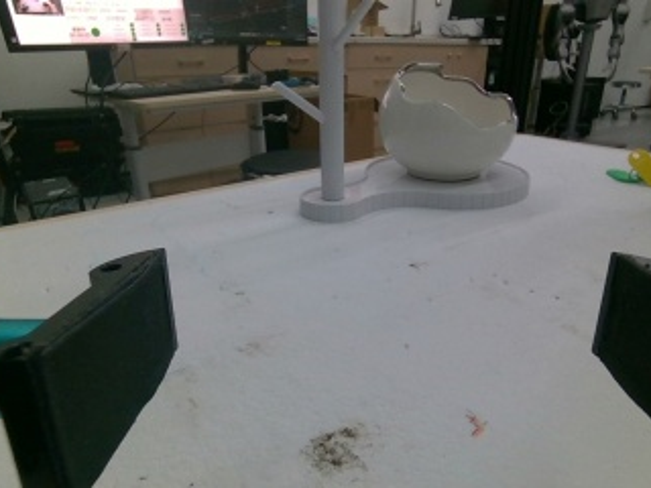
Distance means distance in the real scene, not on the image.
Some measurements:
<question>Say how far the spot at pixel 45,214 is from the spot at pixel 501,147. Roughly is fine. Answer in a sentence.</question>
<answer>My estimate is 155 centimeters.</answer>
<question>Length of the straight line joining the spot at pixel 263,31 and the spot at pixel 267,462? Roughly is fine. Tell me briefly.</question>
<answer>roughly 197 centimeters</answer>
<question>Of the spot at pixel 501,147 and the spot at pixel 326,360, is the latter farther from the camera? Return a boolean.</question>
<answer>False</answer>
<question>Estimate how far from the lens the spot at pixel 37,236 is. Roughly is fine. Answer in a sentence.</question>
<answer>I'd say 36 centimeters.</answer>
